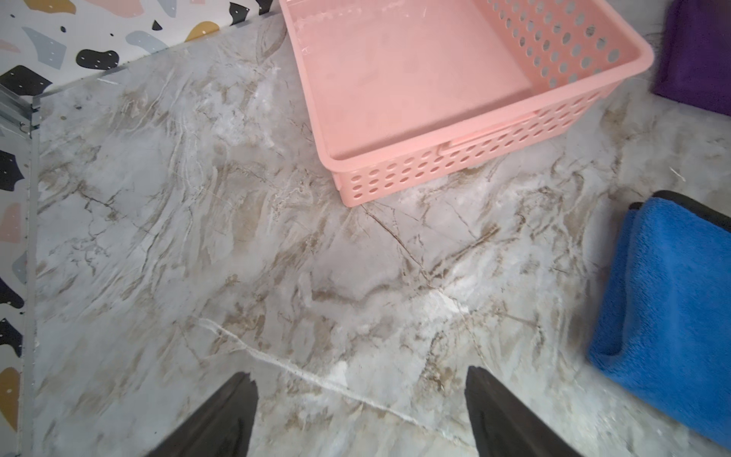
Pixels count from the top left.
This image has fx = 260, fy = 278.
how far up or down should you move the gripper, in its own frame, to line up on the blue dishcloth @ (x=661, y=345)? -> down: 2.1 in
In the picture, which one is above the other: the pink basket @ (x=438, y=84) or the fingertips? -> the pink basket @ (x=438, y=84)
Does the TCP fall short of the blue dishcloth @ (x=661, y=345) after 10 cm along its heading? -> no
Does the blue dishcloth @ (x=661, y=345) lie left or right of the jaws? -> right
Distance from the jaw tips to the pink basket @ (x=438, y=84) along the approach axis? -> around 10.6 in
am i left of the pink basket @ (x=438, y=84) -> yes
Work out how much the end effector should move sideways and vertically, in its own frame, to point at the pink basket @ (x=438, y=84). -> right: 3.4 in and up: 4.0 in
